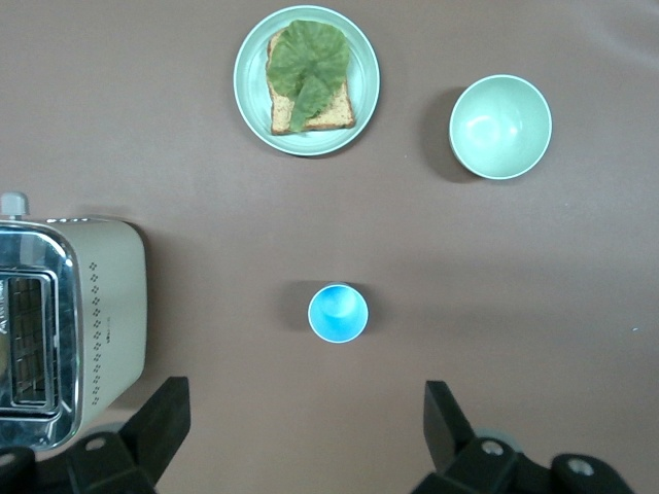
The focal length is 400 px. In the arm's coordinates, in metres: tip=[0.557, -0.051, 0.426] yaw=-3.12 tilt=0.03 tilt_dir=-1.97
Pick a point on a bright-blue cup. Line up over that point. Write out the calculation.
Bright-blue cup: at (337, 309)
Where the gripper would land: (323, 274)
Error right in the picture ≈ 0.019 m
Error up in the picture ≈ -0.048 m
Picture right, in the arm's axes = (cos(yaw), sin(yaw)) = (cos(-3.12), sin(-3.12)) = (-1.000, -0.022)
Picture up, in the arm's axes = (-sin(yaw), cos(yaw)) = (0.022, -1.000)
Move = error right · picture right + error up · picture up = 0.019 · (-1.000, -0.022) + (-0.048) · (0.022, -1.000) = (-0.020, 0.048) m
New position = tip + move = (0.557, -0.051) + (-0.020, 0.048) = (0.537, -0.003) m
Distance to move = √((-0.020)² + 0.048²) = 0.052 m
Lined up before the move (within 0.02 m)? 0.052 ≥ 0.02, so no
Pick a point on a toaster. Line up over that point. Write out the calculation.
Toaster: at (72, 272)
Where the gripper would land: (323, 274)
Error right in the picture ≈ -0.259 m
Error up in the picture ≈ 0.029 m
Picture right, in the arm's axes = (cos(yaw), sin(yaw)) = (cos(-3.12), sin(-3.12)) = (-1.000, -0.022)
Picture up, in the arm's axes = (-sin(yaw), cos(yaw)) = (0.022, -1.000)
Move = error right · picture right + error up · picture up = -0.259 · (-1.000, -0.022) + 0.029 · (0.022, -1.000) = (0.260, -0.023) m
New position = tip + move = (0.557, -0.051) + (0.260, -0.023) = (0.817, -0.074) m
Distance to move = √(0.260² + (-0.023)²) = 0.261 m
Lined up before the move (within 0.02 m)? 0.261 ≥ 0.02, so no
